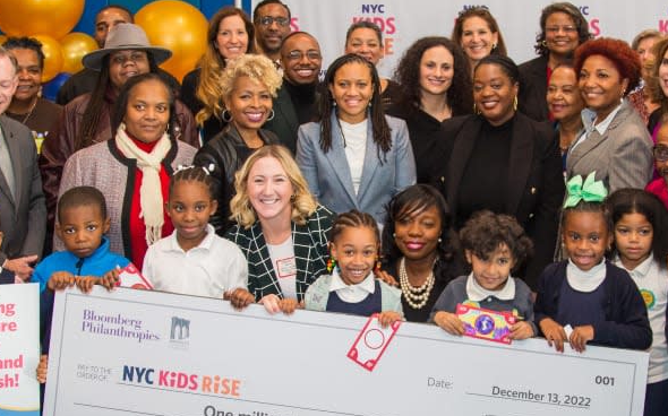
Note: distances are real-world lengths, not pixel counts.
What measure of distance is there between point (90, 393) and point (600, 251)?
2.08m

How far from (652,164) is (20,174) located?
2792 millimetres

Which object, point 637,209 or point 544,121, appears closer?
point 637,209

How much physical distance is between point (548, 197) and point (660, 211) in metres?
0.72

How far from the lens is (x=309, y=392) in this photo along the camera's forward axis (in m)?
4.36

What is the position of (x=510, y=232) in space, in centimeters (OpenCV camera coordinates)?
(69, 10, 451)

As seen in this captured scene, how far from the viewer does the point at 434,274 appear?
15.8ft

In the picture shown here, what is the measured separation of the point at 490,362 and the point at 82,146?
2370mm

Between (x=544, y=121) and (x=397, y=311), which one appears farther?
(x=544, y=121)

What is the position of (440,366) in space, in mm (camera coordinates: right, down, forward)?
(401, 596, 4277)

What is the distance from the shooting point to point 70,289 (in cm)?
449

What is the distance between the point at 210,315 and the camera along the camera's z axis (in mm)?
4430

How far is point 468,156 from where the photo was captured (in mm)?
5308

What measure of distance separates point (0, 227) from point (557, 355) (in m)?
2.36

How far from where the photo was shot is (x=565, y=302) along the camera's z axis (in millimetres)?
4411

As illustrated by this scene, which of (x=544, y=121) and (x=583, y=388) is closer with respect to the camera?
(x=583, y=388)

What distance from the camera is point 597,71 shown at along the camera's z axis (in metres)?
5.22

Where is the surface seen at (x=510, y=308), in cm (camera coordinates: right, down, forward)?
(68, 39, 444)

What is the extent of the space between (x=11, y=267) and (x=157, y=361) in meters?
0.72

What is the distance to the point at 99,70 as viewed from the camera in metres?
6.64

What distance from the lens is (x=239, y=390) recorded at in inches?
174
